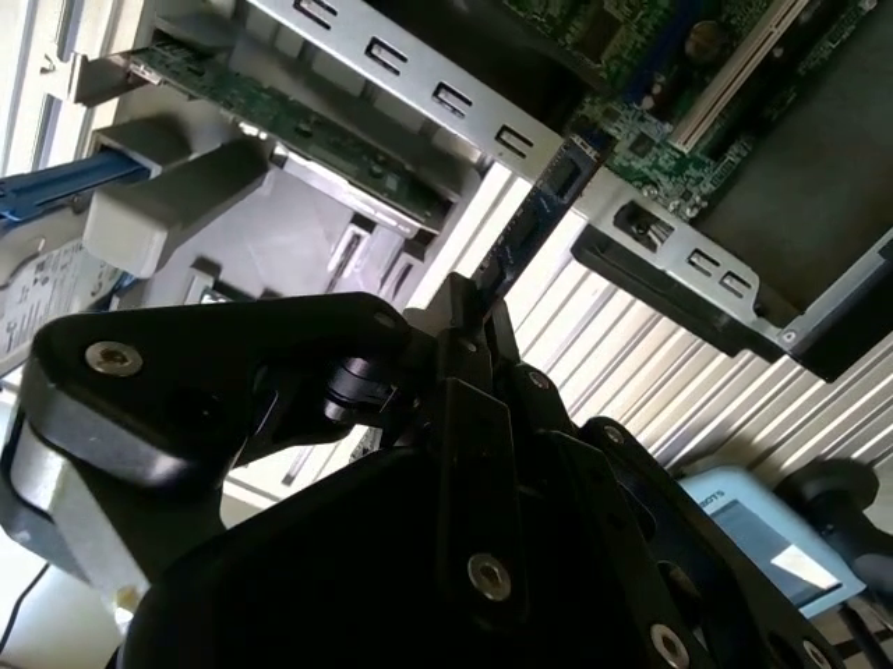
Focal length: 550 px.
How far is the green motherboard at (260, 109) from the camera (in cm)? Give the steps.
True size: about 15.6 cm
Edges: (145, 49), (441, 205)
Size in pixels = sqrt((441 - 145)^2 + (205 - 49)^2) = 335 px
Depth = focal length * true size / size in pixels = 550 * 15.6 / 335 = 25.6 cm
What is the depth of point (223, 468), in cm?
7.1
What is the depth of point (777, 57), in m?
0.288
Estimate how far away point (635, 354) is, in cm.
39.5
